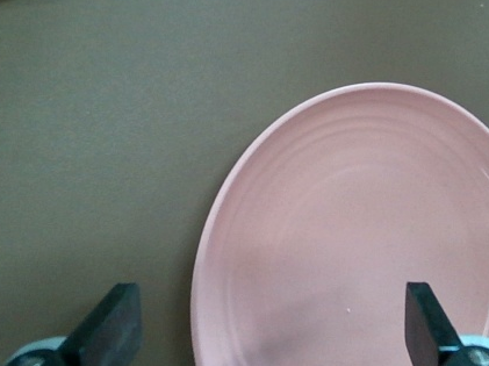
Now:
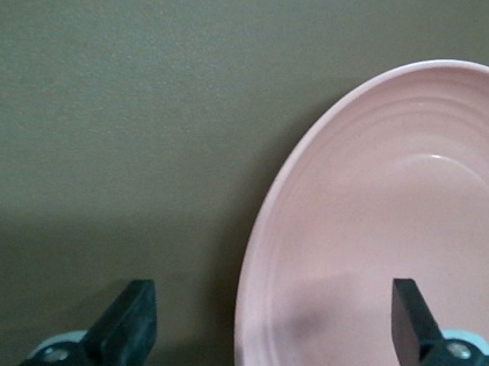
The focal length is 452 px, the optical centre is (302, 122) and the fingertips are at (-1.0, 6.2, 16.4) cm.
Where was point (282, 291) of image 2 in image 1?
[244, 318]
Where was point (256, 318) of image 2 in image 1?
[221, 350]
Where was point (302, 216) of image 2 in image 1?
[247, 249]
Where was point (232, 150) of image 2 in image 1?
[175, 208]
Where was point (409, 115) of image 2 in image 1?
[327, 138]
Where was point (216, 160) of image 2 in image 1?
[162, 221]
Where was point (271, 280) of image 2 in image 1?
[230, 313]
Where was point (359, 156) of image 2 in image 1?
[288, 185]
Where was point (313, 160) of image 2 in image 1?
[241, 201]
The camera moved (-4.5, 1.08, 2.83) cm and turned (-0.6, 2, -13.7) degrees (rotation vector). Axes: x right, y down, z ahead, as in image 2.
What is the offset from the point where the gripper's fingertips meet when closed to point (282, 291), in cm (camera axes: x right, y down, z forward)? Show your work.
Same point in image 1: (244, 318)
Lens distortion: small
Without the rotation = (244, 318) rotated by (0.6, -2, 13.7) degrees = (184, 293)
Parallax in x = 184 − 282 = -98 px
Pixels from centre = 184 − 302 = -118 px
Depth = (focal length × move right − pixels from centre × move ahead) / parallax = (452 × (-4.5) − (-118) × 2.83) / (-98) = (-2034 − (-333.94)) / (-98) = -1700.06 / (-98) = 17.3 cm
Right of the camera = (x − centre x) × depth / focal length = (282 − 302) × 17.3 / 452 = -0.8 cm
Down from the camera = (y − centre y) × depth / focal length = (291 − 122) × 17.3 / 452 = 6.5 cm
Offset = (right, down, depth) − fingertips = (-0.8, 6.5, 17.3) − (-1.0, 6.2, 16.4) = (0.2, 0.3, 0.9) cm
Between the fingers? maybe
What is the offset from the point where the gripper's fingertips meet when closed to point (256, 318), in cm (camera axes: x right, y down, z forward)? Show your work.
Same point in image 1: (221, 350)
Lens distortion: small
Without the rotation = (221, 350) rotated by (0.6, -2, 13.7) degrees = (154, 319)
Parallax in x = 154 − 256 = -102 px
Pixels from centre = 154 − 302 = -148 px
Depth = (focal length × move right − pixels from centre × move ahead) / parallax = (452 × (-4.5) − (-148) × 2.83) / (-102) = (-2034 − (-418.84)) / (-102) = -1615.16 / (-102) = 15.8 cm
Right of the camera = (x − centre x) × depth / focal length = (256 − 302) × 15.8 / 452 = -1.6 cm
Down from the camera = (y − centre y) × depth / focal length = (318 − 122) × 15.8 / 452 = 6.9 cm
Offset = (right, down, depth) − fingertips = (-1.6, 6.9, 15.8) − (-1.0, 6.2, 16.4) = (-0.6, 0.7, -0.6) cm
Between the fingers? yes
